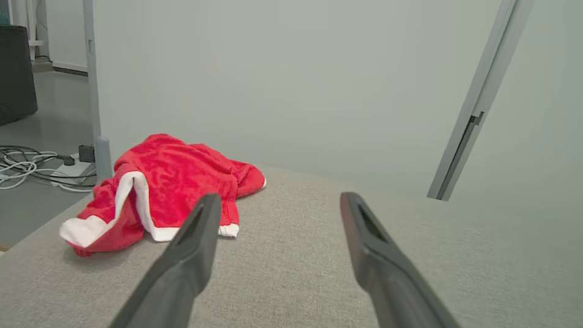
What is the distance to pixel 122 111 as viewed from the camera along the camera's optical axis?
2.867ft

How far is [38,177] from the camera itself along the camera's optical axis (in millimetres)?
1130

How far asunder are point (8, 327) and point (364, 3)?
0.809 meters

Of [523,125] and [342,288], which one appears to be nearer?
[342,288]

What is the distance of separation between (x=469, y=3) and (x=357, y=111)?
343 millimetres

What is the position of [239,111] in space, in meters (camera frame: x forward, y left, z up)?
(0.835, 0.144, 0.146)

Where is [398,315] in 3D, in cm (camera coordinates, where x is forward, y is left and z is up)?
(6.3, -2.3, -3.3)

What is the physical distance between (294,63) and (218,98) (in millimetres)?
227

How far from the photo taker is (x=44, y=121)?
67.15 inches

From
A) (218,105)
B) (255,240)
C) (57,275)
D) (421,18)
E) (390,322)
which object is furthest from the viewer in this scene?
(218,105)

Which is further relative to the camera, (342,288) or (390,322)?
(342,288)

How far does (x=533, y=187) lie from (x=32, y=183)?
1668 mm

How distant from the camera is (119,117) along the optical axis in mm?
881

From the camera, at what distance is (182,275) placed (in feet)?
0.237

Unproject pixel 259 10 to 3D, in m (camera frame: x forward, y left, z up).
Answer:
(0.746, 0.079, 0.374)

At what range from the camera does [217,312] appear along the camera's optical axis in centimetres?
24.0

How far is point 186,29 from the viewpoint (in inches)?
30.59

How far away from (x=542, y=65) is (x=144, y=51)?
3.298ft

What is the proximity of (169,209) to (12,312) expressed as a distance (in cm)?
15.8

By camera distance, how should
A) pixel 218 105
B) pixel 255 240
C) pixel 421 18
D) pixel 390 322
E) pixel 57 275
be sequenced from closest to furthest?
1. pixel 390 322
2. pixel 57 275
3. pixel 255 240
4. pixel 421 18
5. pixel 218 105

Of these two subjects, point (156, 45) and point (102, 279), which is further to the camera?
point (156, 45)

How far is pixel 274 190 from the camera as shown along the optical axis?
457 millimetres

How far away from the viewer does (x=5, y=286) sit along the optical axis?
240 mm
